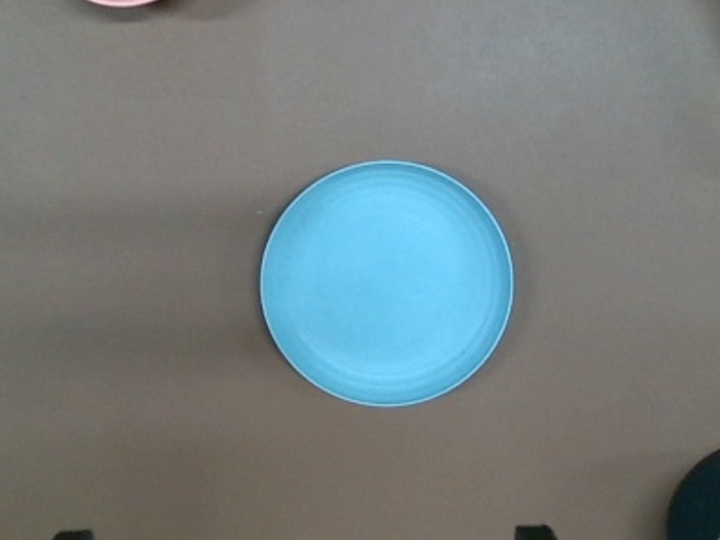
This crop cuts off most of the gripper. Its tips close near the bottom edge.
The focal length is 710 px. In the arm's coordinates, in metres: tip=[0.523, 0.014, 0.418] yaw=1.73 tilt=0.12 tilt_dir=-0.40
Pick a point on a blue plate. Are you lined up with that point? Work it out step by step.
Blue plate: pixel (384, 267)
Going straight down, the gripper lands at: (369, 240)
Error right in the image ≈ 0.012 m
Error up in the image ≈ -0.022 m
Image right, in the arm's axes = (cos(yaw), sin(yaw)) = (cos(1.73), sin(1.73)) = (-0.159, 0.987)
Image up, in the arm's axes = (-sin(yaw), cos(yaw)) = (-0.987, -0.159)
Move = error right * image right + error up * image up = 0.012 * (-0.159, 0.987) + (-0.022) * (-0.987, -0.159) = (0.020, 0.015) m
Target = tip + move = (0.523, 0.014) + (0.020, 0.015) = (0.543, 0.029) m
Length of the move = sqrt(0.020^2 + 0.015^2) = 0.025 m
Lined up (within 0.02 m)? 0.025 >= 0.02, so no
